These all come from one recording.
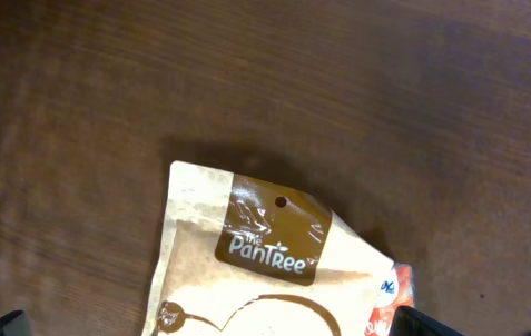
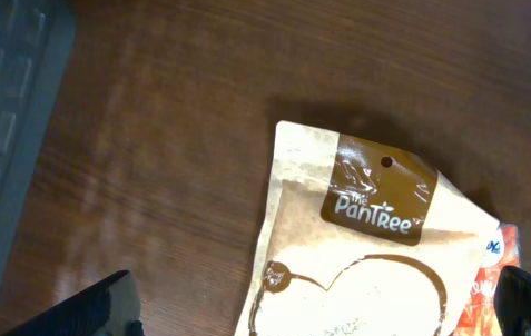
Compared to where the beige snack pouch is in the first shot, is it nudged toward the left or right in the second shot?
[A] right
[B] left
A
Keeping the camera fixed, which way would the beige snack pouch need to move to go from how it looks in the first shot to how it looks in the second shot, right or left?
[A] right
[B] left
A
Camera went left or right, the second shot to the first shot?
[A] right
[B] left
A
